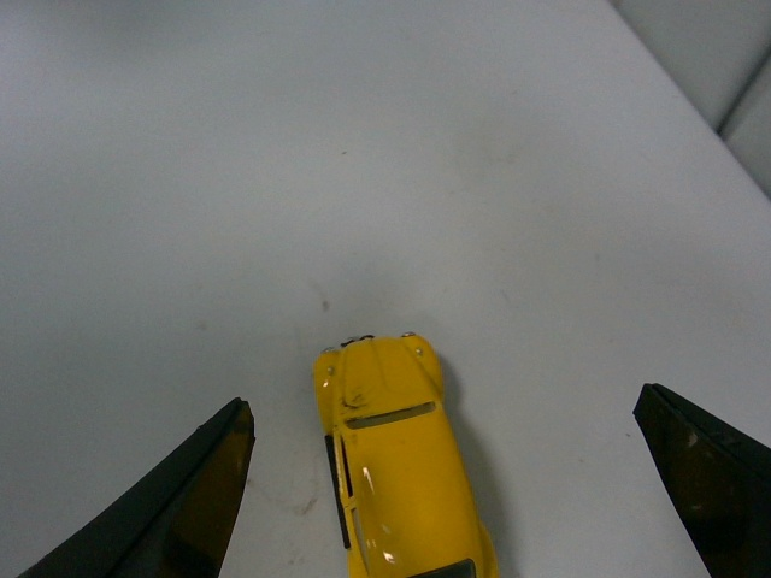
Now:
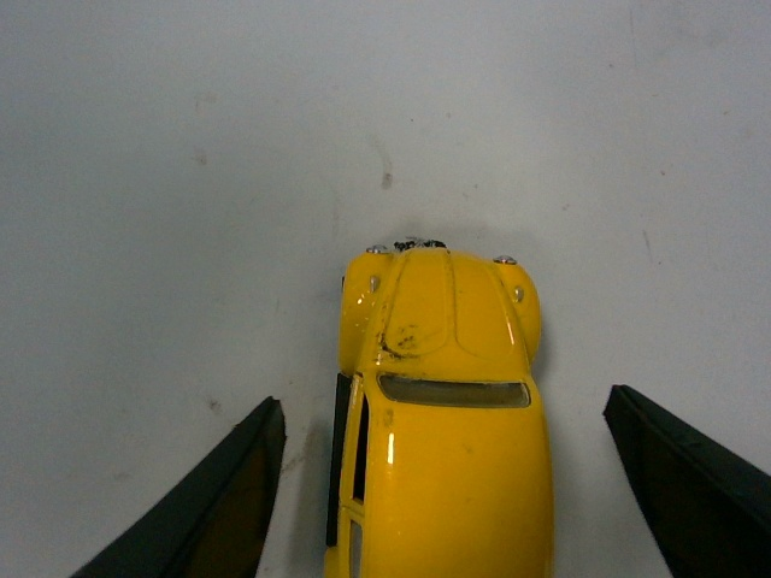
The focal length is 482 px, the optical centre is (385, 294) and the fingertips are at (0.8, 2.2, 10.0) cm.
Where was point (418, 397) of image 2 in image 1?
[370, 424]
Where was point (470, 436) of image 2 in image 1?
[402, 435]
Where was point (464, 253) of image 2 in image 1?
[382, 337]
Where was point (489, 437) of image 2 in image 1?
[413, 432]
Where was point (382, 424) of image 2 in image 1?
[351, 443]
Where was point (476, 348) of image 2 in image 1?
[399, 389]
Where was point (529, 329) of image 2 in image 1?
[431, 370]
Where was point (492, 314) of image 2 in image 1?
[405, 367]
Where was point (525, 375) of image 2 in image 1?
[433, 396]
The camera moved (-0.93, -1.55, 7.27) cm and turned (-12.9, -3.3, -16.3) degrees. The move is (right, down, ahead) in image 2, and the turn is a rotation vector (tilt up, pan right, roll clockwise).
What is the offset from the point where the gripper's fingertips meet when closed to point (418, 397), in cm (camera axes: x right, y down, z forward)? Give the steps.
In image 1: (370, 424)
Lens distortion: small
With the camera's turn undone = (370, 424) rotated by (12.9, 3.3, 16.3) degrees = (378, 309)
Parallax in y = 309 - 397 = -88 px
Pixels from centre = 309 - 294 = 15 px
Depth = (focal length * move down - pixels from centre * move ahead) / parallax = (482 * (-1.55) - 15 * 7.27) / (-88) = (-747.1 - 109.05) / (-88) = -856.15 / (-88) = 9.7 cm
Right of the camera = (x - centre x) * depth / focal length = (418 - 385) * 9.7 / 482 = 0.7 cm
Down from the camera = (y - centre y) * depth / focal length = (397 - 294) * 9.7 / 482 = 2.1 cm
Offset = (right, down, depth) - fingertips = (0.7, 2.1, 9.7) - (0.8, 2.2, 10.0) = (-0.1, -0.1, -0.3) cm
Between the fingers? yes
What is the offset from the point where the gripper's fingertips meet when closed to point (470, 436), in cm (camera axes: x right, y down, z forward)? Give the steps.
In image 1: (402, 435)
Lens distortion: small
With the camera's turn undone = (402, 435) rotated by (12.9, 3.3, 16.3) degrees = (405, 327)
Parallax in y = 327 - 436 = -109 px
Pixels from centre = 327 - 294 = 33 px
Depth = (focal length * move down - pixels from centre * move ahead) / parallax = (482 * (-1.55) - 33 * 7.27) / (-109) = (-747.1 - 239.91) / (-109) = -987.01 / (-109) = 9.1 cm
Right of the camera = (x - centre x) * depth / focal length = (470 - 385) * 9.1 / 482 = 1.6 cm
Down from the camera = (y - centre y) * depth / focal length = (436 - 294) * 9.1 / 482 = 2.7 cm
Offset = (right, down, depth) - fingertips = (1.6, 2.7, 9.1) - (0.8, 2.2, 10.0) = (0.8, 0.5, -0.9) cm
Between the fingers? yes
